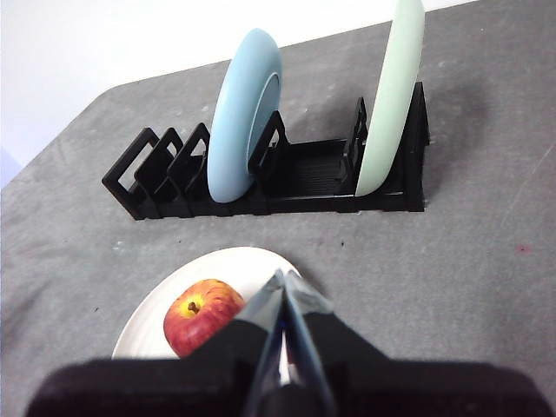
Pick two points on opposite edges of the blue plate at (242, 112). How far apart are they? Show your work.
True size ≈ 18.5 cm
Edge pixels: (218, 202), (268, 34)
Size in the image = sqrt((268 - 218)^2 + (202 - 34)^2) = 175 px
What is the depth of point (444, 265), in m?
0.347
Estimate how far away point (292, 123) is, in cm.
60.4
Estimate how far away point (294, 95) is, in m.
0.663
